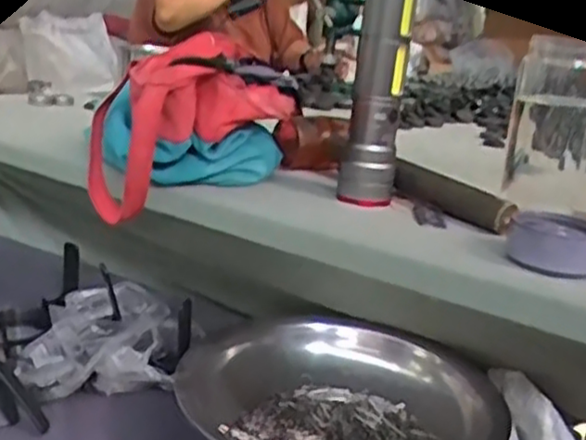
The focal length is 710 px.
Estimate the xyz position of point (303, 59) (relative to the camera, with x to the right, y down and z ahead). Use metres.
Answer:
(0.023, -0.353, 1.577)

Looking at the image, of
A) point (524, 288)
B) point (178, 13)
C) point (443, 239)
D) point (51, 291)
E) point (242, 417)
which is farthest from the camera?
point (178, 13)

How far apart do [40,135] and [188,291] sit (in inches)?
10.56

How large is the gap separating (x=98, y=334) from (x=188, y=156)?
16.9 centimetres

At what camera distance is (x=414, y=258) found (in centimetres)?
51.8

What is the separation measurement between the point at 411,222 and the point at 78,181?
1.094 feet

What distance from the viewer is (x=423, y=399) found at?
624mm

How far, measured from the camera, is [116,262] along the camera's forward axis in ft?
3.040

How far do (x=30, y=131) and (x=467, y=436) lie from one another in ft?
2.040

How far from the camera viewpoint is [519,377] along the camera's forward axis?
0.643 meters

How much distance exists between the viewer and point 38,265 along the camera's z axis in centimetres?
88.5

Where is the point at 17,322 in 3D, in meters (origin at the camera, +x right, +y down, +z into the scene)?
(-0.283, 0.105, 0.718)

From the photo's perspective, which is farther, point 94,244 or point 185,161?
point 94,244

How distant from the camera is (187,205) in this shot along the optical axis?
23.90 inches

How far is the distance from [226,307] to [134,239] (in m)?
0.144

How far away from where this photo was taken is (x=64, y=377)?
595 millimetres

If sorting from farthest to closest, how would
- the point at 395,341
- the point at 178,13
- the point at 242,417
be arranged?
the point at 178,13 > the point at 395,341 > the point at 242,417

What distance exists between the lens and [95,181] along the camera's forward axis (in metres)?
0.659

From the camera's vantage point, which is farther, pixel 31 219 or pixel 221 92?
pixel 31 219

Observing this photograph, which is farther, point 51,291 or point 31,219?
point 31,219

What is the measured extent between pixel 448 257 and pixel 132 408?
11.62 inches

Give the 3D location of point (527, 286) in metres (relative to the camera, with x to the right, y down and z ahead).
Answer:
(0.155, 0.044, 0.481)

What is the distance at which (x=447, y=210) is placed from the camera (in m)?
0.624
